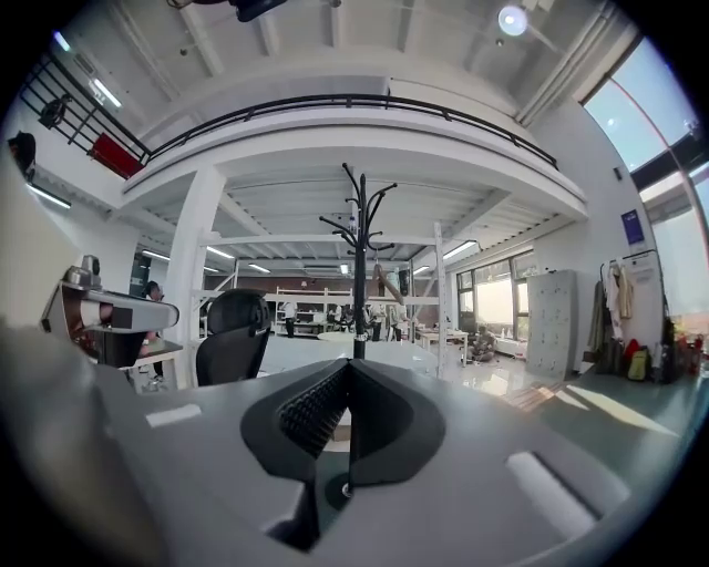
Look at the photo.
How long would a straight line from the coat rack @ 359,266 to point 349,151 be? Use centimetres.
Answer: 110.3cm.
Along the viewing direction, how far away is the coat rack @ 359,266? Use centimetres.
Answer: 68.0cm.
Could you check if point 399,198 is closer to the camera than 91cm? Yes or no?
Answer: No.
